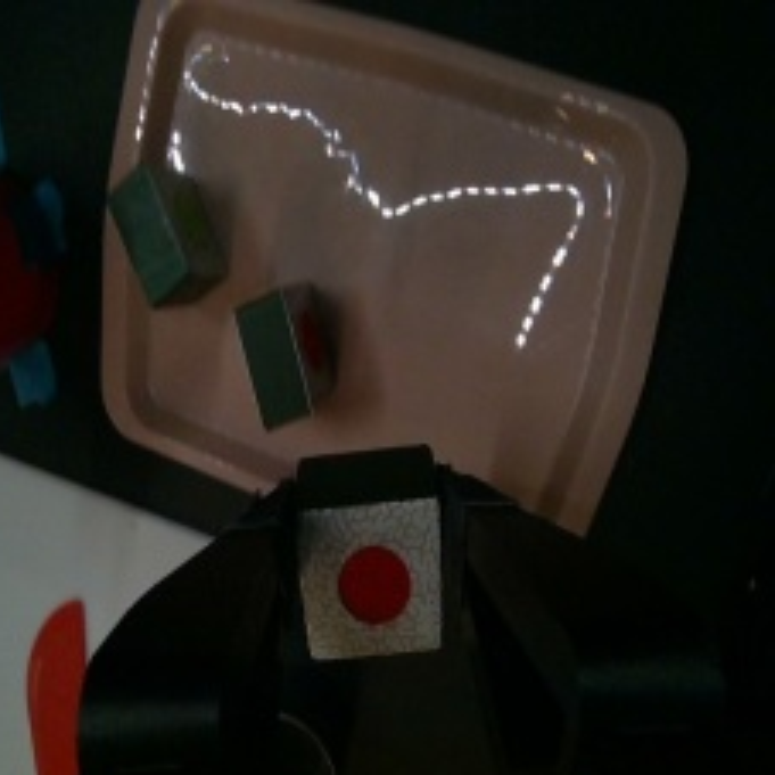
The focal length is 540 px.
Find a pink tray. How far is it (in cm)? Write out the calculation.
Position in the image: (414, 141)
Endpoints: (106, 218), (661, 310)
Size in the image = sqrt((661 - 106)^2 + (310 - 218)^2) = 563 px
Physical size: about 20.7 cm
Depth = focal length * physical size / size in the image = 540 * 20.7 / 563 = 19.9 cm
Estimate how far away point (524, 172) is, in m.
0.202
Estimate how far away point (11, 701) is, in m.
0.295
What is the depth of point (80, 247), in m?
0.243
